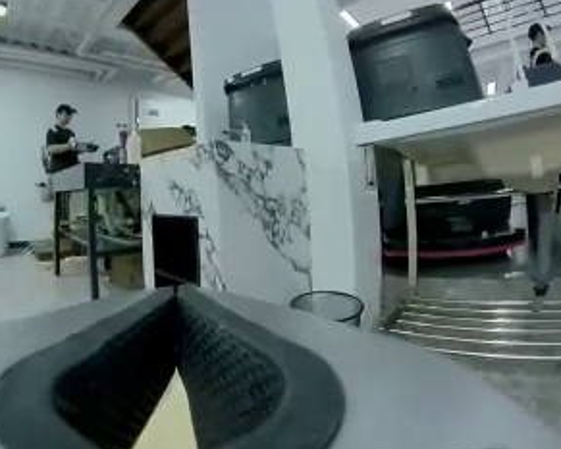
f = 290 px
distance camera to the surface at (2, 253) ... 231.3 cm
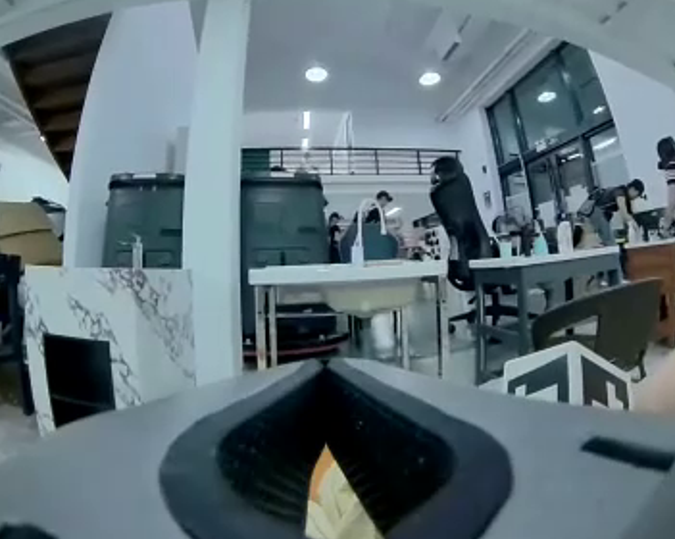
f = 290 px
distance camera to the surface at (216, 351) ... 116.8 cm
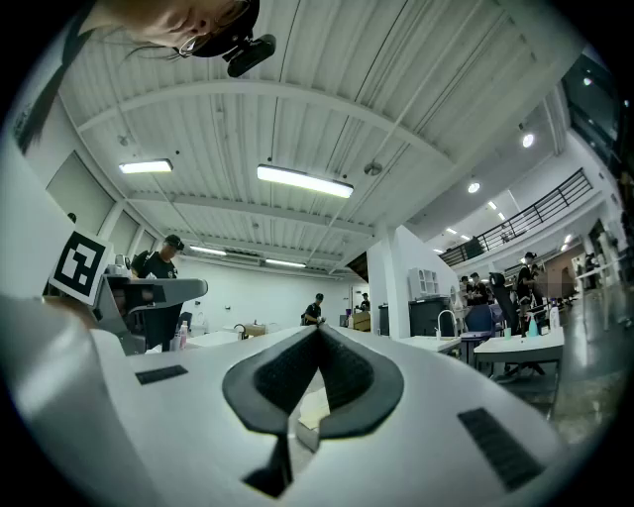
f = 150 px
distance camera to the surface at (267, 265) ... 501.5 cm
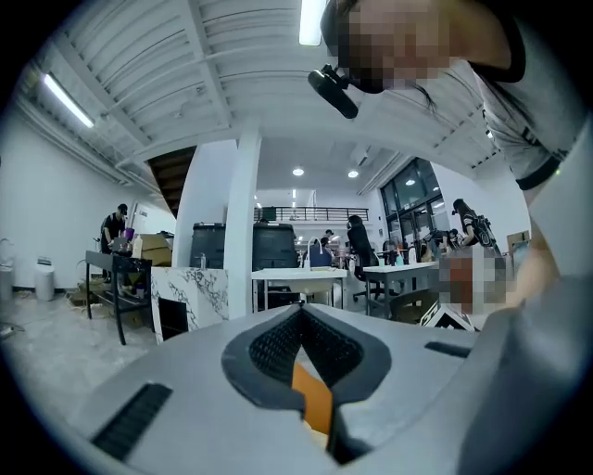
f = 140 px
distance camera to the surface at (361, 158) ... 494.6 cm
